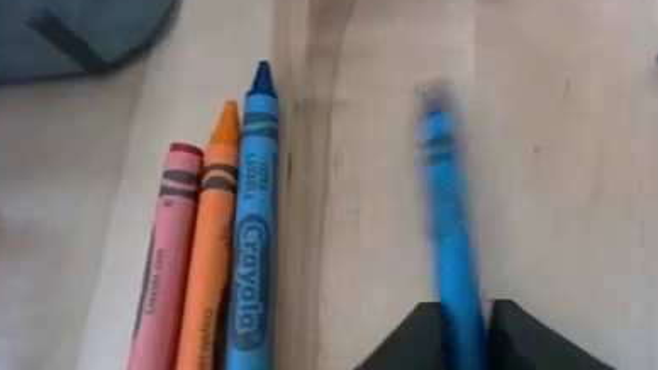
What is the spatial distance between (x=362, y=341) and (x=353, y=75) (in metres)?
0.065

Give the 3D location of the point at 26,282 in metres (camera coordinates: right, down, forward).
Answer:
(-0.072, 0.024, 0.143)

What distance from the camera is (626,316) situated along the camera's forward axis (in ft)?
0.321

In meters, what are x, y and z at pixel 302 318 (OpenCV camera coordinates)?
(-0.005, 0.029, 0.118)

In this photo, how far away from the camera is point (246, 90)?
0.147m

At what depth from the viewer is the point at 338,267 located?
12.0 cm

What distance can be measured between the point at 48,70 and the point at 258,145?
0.230 ft

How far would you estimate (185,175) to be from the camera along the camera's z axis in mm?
133

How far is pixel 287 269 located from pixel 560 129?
0.224 ft

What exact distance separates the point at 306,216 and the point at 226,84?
4.5cm

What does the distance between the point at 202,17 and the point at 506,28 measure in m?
0.082

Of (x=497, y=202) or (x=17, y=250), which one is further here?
(x=17, y=250)

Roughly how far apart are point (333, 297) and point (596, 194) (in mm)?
60

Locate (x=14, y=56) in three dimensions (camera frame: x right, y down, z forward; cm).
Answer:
(-8.1, -3.3, 16.2)

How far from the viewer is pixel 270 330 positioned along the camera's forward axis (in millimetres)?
116

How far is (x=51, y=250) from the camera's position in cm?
14.4

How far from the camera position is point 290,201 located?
0.130 m

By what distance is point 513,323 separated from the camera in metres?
0.090

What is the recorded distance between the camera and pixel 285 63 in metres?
0.147

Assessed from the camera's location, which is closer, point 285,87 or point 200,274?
point 200,274

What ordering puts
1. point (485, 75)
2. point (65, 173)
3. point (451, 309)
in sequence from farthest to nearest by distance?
point (65, 173)
point (485, 75)
point (451, 309)

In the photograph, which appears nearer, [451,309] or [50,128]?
[451,309]

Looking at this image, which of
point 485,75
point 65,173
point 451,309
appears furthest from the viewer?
point 65,173
